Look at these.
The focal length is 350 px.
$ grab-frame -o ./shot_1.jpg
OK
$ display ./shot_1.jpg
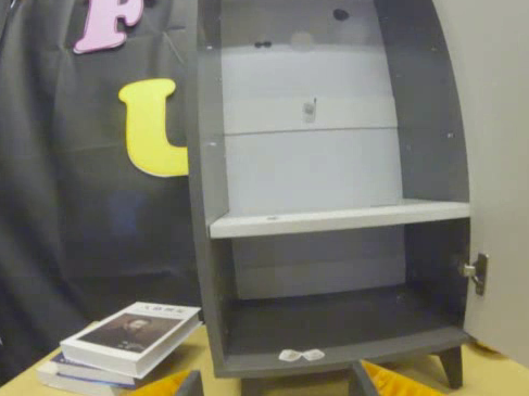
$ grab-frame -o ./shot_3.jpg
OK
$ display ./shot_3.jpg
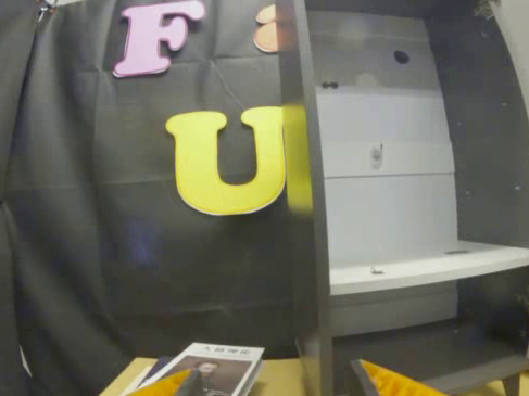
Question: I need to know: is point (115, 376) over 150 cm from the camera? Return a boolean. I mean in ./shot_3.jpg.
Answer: false

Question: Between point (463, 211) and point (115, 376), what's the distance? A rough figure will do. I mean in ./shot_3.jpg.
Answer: roughly 116 cm

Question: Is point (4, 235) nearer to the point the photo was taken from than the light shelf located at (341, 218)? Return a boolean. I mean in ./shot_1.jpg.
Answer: false

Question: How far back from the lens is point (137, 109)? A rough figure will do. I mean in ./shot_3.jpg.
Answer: roughly 97 cm

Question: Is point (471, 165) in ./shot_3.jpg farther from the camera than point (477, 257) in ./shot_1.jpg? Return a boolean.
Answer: true

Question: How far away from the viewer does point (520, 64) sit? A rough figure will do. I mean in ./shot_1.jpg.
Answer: roughly 28 cm

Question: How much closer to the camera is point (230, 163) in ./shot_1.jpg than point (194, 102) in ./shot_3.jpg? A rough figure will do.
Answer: 27 cm

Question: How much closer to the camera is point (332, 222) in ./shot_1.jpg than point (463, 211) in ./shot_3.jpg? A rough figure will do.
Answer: 28 cm

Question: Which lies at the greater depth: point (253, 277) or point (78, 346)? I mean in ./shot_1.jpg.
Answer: point (253, 277)

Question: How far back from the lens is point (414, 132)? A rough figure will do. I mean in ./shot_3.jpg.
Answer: roughly 74 cm

